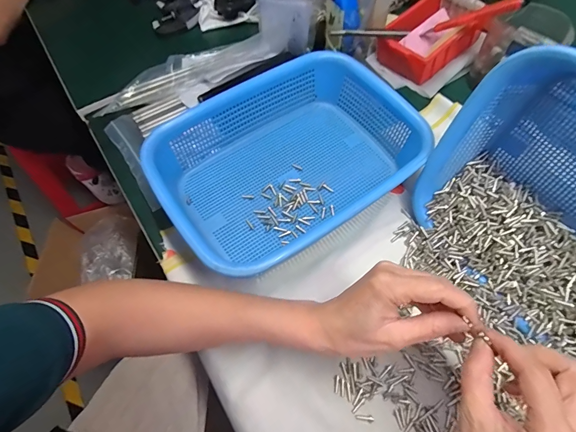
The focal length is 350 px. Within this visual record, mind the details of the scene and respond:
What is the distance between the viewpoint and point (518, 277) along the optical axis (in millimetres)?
333

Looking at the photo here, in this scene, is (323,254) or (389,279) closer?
(389,279)

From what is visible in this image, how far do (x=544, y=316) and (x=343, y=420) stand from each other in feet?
0.68

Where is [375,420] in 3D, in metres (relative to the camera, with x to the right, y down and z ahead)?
(0.075, 0.174, 0.298)

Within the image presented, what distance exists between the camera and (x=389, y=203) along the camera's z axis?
16.37 inches

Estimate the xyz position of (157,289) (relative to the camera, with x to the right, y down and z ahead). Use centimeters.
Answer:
(-11.3, 6.3, 30.1)

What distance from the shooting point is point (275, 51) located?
54.0cm

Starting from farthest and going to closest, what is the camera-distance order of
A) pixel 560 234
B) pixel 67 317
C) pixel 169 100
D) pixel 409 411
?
pixel 169 100, pixel 560 234, pixel 409 411, pixel 67 317

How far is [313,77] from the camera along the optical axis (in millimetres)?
458

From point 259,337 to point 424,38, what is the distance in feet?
1.60

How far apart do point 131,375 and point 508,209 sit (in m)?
0.55

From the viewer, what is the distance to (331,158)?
450 millimetres

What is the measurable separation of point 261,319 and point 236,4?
0.58m

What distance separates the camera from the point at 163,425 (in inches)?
19.23

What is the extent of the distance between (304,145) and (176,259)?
214 millimetres

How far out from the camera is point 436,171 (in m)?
0.37

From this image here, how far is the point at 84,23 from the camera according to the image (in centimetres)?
92.1

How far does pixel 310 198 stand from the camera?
418mm

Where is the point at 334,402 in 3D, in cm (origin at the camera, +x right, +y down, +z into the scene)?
(4.1, 16.3, 30.6)

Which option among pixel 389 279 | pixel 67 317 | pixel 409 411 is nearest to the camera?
pixel 389 279

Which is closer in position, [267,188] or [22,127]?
[267,188]

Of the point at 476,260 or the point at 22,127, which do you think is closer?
the point at 476,260

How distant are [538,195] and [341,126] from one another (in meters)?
0.24
